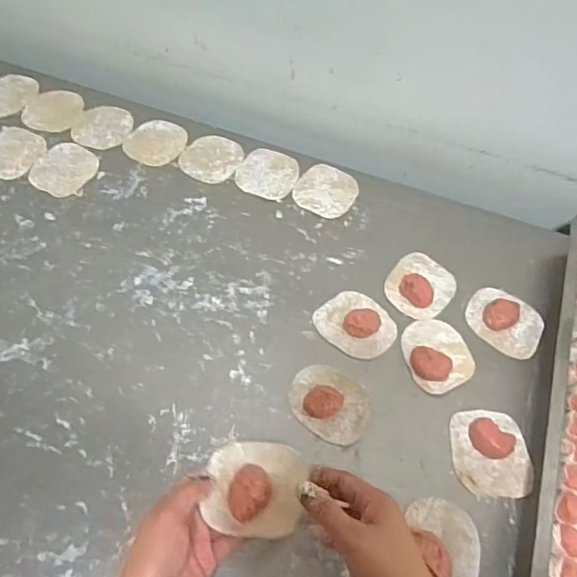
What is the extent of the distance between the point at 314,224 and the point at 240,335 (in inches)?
6.98

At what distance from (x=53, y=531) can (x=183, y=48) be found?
0.603 m

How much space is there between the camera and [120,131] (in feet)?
2.481

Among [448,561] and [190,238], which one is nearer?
[448,561]

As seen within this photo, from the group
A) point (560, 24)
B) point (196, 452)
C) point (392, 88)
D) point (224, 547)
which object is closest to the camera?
point (224, 547)

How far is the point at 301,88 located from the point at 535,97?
28.1 centimetres

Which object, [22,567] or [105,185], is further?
[105,185]

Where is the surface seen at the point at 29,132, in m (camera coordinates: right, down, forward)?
(-0.346, -0.208, 0.748)

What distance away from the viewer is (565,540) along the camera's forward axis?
47.6 centimetres

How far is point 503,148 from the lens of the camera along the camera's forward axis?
27.15 inches

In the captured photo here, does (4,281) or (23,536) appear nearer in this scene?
(23,536)

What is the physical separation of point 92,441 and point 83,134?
1.387 feet

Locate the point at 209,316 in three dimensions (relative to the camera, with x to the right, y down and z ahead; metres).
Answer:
(-0.086, 0.031, 0.612)

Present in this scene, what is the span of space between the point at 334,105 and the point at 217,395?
15.67 inches

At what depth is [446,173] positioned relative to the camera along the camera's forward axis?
28.67 inches

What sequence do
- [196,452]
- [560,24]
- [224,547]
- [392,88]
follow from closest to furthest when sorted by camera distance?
[224,547] → [196,452] → [560,24] → [392,88]

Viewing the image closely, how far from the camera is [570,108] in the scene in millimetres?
638

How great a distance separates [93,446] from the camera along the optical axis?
1.742 ft

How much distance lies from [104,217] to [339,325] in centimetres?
31.4

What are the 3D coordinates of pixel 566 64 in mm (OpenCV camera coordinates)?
(306, -246, 613)

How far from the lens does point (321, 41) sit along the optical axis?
674 millimetres

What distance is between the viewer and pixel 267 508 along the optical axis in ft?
1.466

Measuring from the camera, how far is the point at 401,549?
380mm
